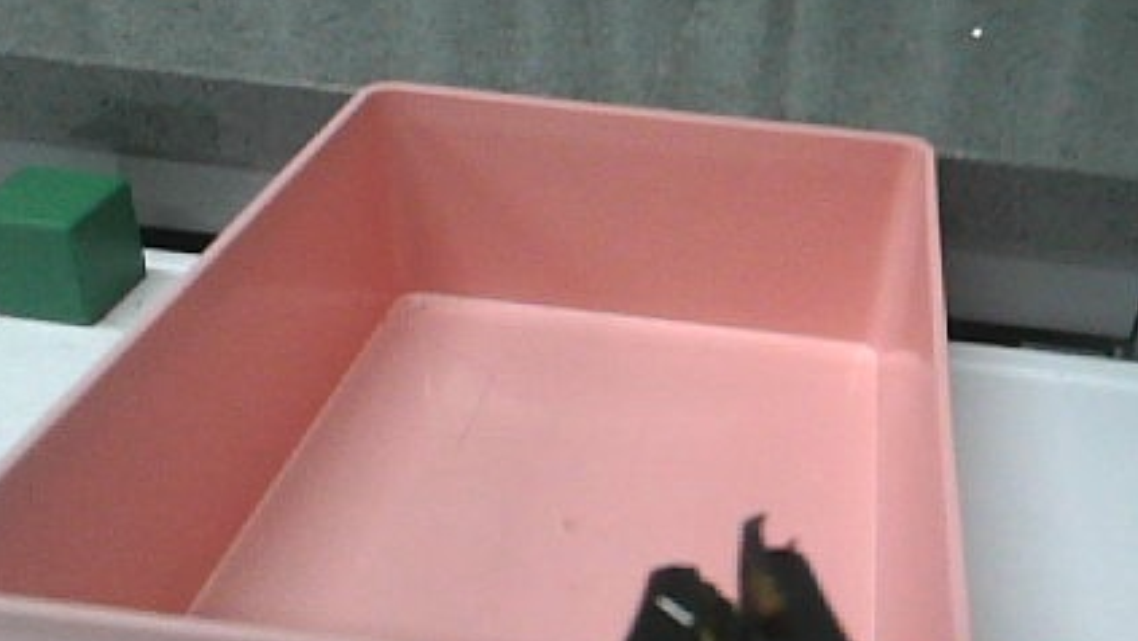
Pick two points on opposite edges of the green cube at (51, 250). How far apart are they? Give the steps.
Physical size ≈ 6.7 cm
Edge pixels: (51, 168), (51, 319)
Size in the image = 319 - 168 = 151 px
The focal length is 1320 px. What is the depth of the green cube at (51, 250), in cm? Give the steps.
Depth = focal length · physical size / size in the image = 1320 · 6.7 / 151 = 58.6 cm
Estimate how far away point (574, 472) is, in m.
0.499
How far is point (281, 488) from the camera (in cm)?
48.0
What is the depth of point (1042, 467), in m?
0.531
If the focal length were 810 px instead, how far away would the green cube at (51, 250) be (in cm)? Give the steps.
Depth = focal length · physical size / size in the image = 810 · 6.7 / 151 = 35.9 cm
